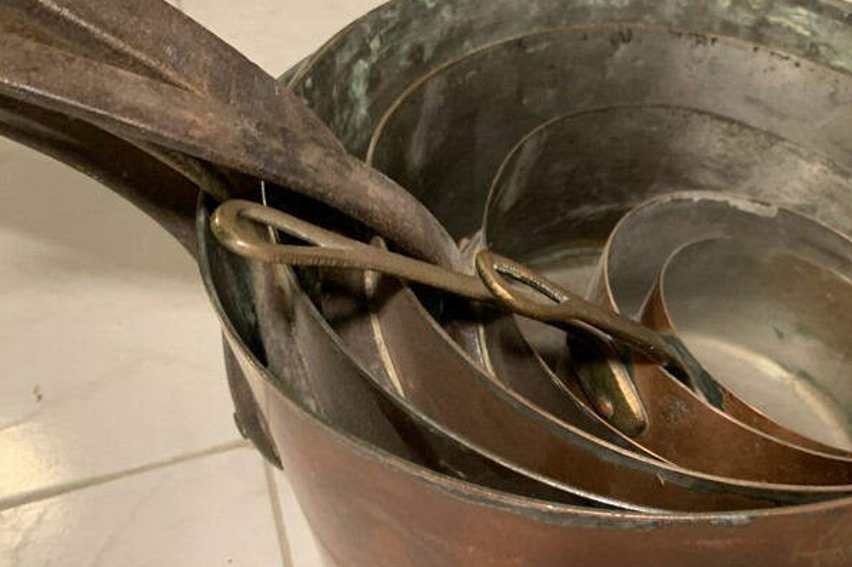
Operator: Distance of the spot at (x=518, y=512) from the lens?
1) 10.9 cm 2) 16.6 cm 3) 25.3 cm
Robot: 3) 25.3 cm
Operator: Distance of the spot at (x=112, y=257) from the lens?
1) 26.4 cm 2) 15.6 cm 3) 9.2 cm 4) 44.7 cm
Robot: 4) 44.7 cm
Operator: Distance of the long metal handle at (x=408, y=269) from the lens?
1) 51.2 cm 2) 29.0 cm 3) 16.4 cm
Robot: 2) 29.0 cm
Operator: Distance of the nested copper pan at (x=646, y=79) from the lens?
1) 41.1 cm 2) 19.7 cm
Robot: 1) 41.1 cm
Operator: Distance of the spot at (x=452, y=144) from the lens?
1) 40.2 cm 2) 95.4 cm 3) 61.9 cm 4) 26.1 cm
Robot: 1) 40.2 cm
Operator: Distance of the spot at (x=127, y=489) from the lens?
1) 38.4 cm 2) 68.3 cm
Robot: 1) 38.4 cm
